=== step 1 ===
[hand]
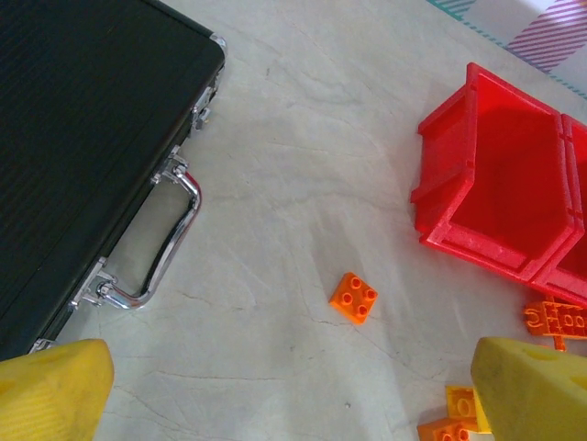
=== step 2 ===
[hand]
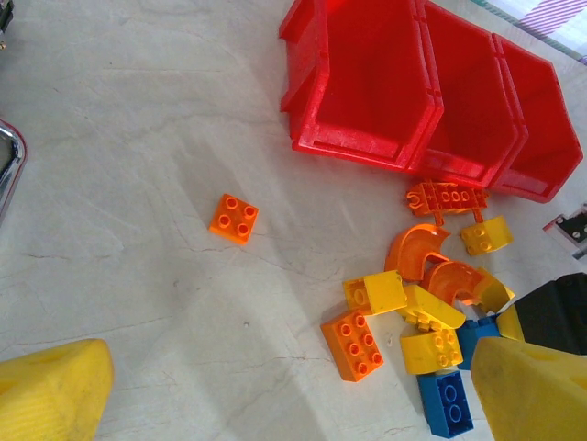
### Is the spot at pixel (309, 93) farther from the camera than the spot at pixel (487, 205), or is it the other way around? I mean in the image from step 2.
The spot at pixel (487, 205).

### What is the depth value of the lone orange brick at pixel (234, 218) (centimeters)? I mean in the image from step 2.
28.2 cm.

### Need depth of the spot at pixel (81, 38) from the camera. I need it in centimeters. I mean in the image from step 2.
28.1 cm.

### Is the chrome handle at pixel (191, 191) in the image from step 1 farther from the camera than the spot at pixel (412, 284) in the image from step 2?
No.

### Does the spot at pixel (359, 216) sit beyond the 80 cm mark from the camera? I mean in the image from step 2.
No.

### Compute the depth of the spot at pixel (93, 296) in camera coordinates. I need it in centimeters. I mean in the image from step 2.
23.3 cm.

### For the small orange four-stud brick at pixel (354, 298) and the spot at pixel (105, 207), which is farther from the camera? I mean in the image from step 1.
The small orange four-stud brick at pixel (354, 298).

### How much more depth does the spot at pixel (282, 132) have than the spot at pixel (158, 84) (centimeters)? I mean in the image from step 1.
10.0 cm.

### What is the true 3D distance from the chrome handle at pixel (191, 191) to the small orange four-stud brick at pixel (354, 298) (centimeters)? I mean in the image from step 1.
15.5 cm.

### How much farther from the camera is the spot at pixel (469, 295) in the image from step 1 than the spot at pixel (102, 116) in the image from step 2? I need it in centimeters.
7.9 cm.

